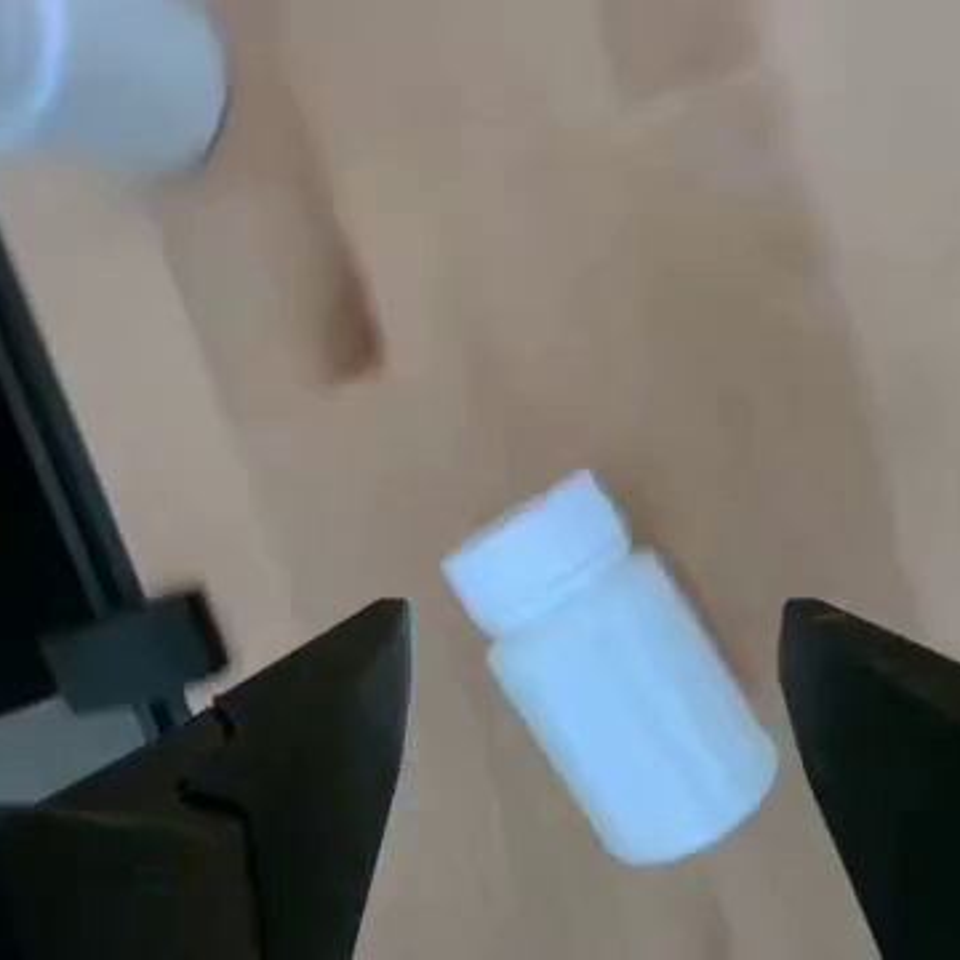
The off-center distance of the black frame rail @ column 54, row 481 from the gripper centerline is 13 cm to the left.
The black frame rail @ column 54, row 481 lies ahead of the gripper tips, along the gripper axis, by 12 cm.
